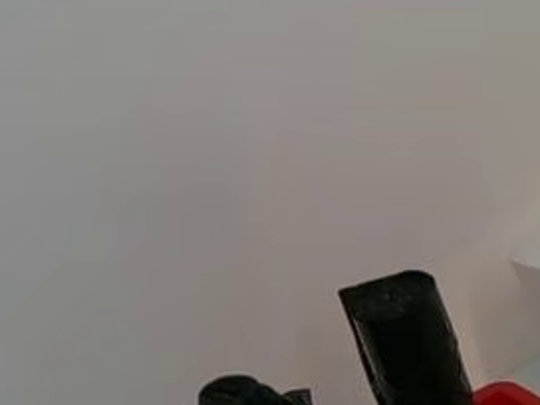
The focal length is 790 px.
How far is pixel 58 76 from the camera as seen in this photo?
0.425 meters

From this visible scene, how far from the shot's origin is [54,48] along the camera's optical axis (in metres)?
0.422

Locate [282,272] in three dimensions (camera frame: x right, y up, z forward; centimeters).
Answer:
(0.9, -4.3, 48.8)

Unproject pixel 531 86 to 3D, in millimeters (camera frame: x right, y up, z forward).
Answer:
(185, 82, 536)

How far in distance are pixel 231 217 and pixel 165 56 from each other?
0.100m

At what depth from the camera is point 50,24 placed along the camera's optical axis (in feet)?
1.375

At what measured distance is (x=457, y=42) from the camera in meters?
0.509

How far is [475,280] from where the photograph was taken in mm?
543

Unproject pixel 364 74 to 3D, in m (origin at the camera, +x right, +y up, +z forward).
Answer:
(0.060, 0.081, 0.488)

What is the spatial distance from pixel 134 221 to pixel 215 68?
0.098 m

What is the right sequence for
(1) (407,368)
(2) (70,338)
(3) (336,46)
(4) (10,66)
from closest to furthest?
(1) (407,368), (4) (10,66), (2) (70,338), (3) (336,46)

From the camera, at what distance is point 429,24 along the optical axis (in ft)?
1.637

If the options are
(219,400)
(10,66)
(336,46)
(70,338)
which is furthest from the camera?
(336,46)

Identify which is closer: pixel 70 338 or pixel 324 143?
pixel 70 338

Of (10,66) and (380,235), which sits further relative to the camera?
(380,235)

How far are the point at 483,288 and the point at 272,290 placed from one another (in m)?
0.162

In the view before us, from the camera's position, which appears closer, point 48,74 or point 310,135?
point 48,74

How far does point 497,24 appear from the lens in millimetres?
519

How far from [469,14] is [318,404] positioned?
27.5 cm

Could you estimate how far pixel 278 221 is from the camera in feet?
1.580

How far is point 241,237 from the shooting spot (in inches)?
18.66

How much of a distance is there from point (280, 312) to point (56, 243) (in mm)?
141

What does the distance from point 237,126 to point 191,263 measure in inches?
3.31
